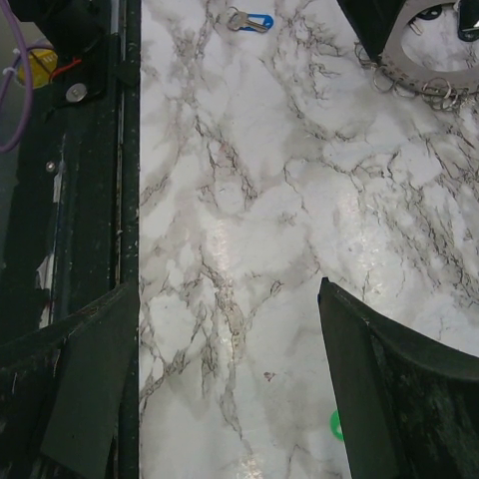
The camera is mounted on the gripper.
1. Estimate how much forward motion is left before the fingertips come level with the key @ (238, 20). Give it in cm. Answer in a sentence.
The fingertips would draw level with the key @ (238, 20) after a forward move of 40.8 centimeters.
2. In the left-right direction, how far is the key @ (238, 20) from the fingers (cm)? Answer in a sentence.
The side offset from the fingertips to the key @ (238, 20) works out to 0.2 centimeters right.
